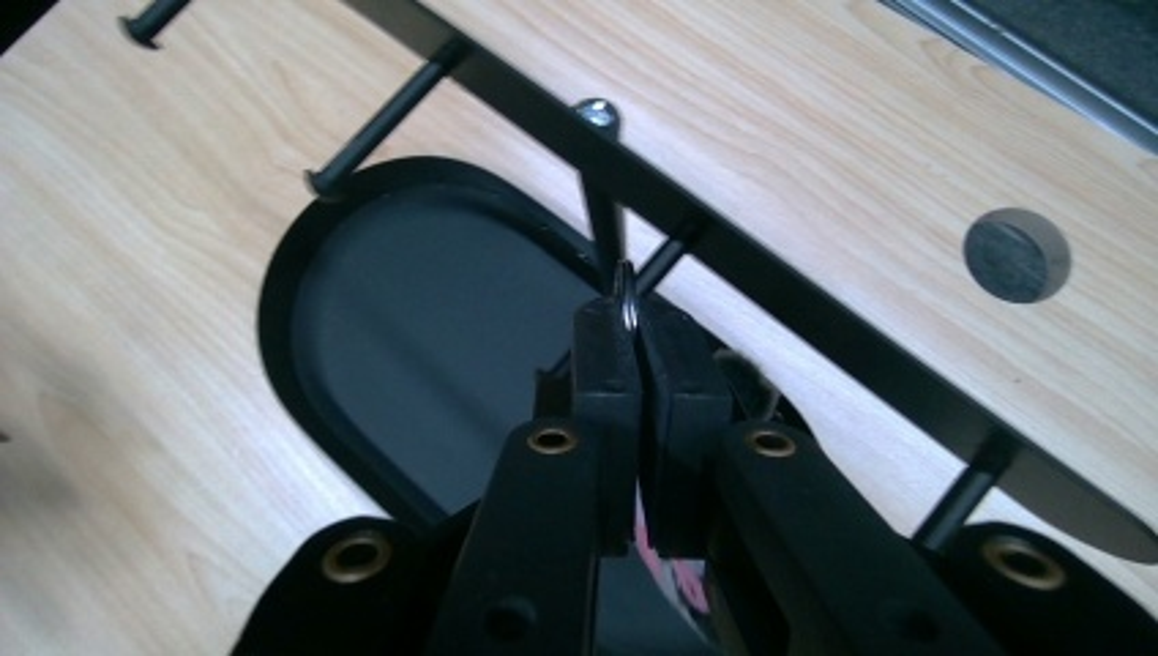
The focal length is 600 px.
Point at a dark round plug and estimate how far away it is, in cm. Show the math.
Pixel: (1014, 255)
Endpoints: (965, 255), (1069, 255)
Size in the image = 1069 - 965 = 104 px
Actual size ≈ 4.9 cm
Depth = focal length × actual size / size in the image = 600 × 4.9 / 104 = 28.3 cm
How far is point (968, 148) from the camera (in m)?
0.306
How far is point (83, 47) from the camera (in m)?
0.365
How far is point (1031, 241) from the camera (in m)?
0.294
